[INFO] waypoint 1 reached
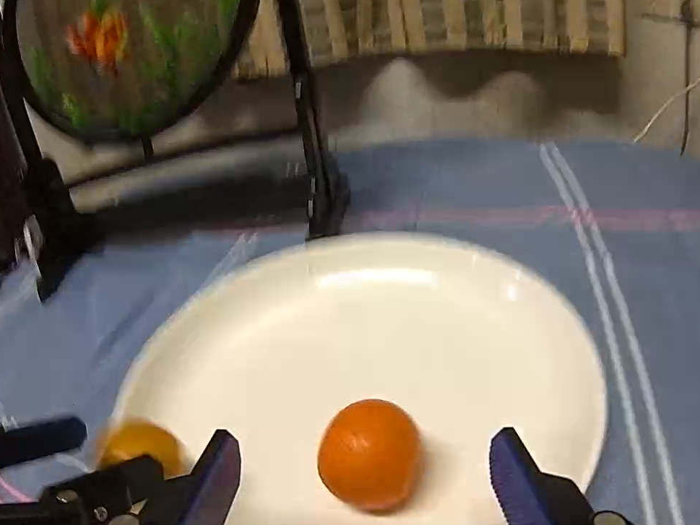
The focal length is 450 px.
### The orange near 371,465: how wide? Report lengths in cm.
About 4.6 cm

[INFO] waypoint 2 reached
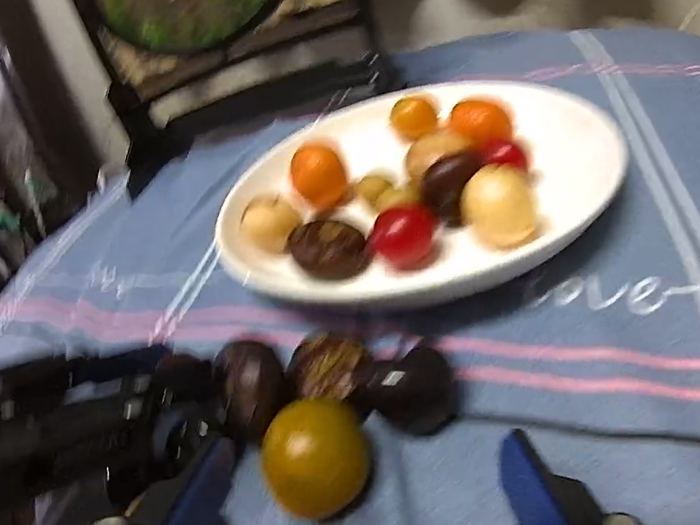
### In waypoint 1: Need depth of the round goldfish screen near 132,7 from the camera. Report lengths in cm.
About 28.4 cm

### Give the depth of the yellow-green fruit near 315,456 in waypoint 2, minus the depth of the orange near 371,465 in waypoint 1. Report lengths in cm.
-3.4 cm

